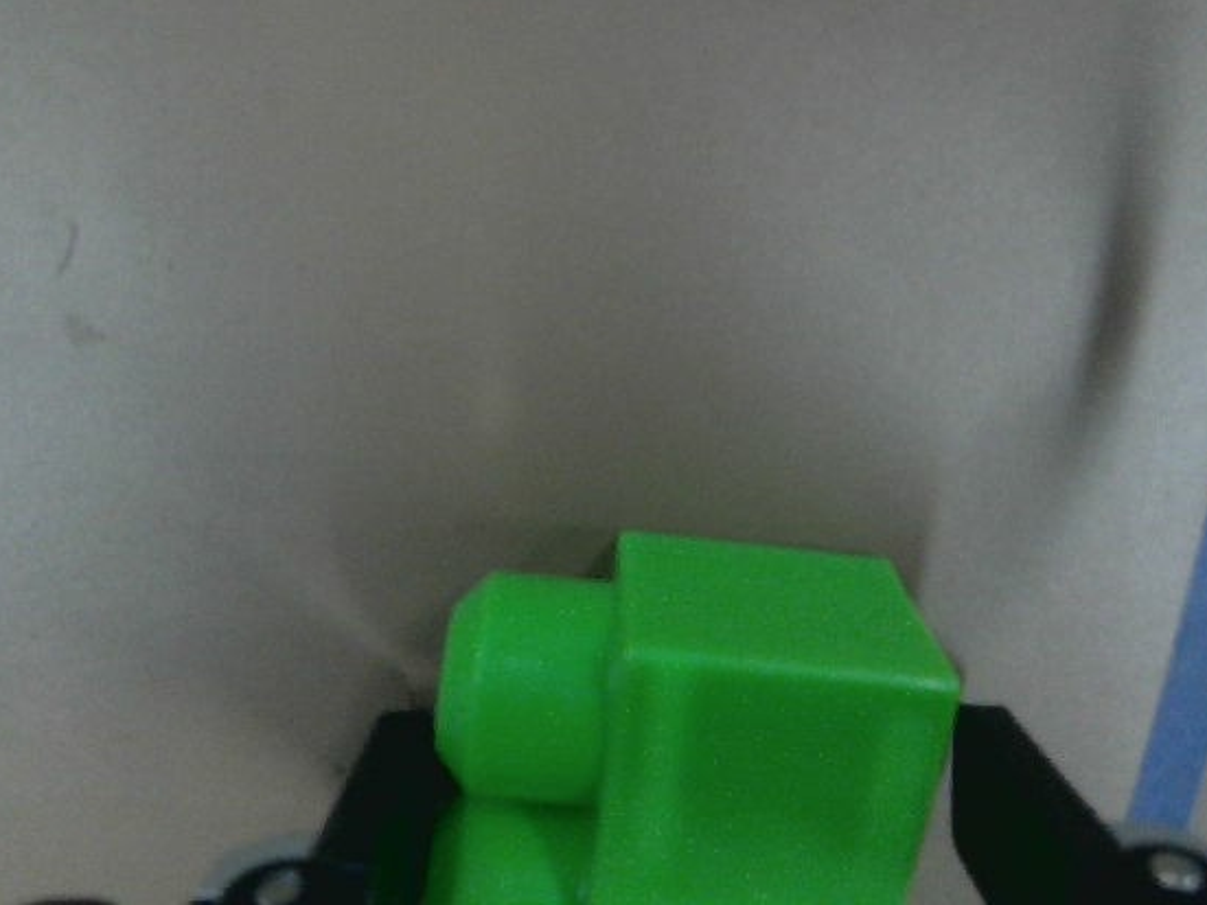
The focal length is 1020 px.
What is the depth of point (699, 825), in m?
0.115
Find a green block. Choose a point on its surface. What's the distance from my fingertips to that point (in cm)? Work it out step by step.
Where the fingertips would meet: pixel (688, 746), depth: about 16.0 cm
Green block: pixel (737, 708), depth: about 11.1 cm
Ahead = object depth - fingertip depth = 11.1 - 16.0 = -4.9 cm
Right of the fingertips: about 0.2 cm
Down from the fingertips: about -2.2 cm
Distance = sqrt(ahead^2 + right^2 + down^2) = sqrt((-4.9)^2 + 0.2^2 + (-2.2)^2) = 5.4 cm
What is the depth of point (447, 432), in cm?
14.0
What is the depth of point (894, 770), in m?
0.114
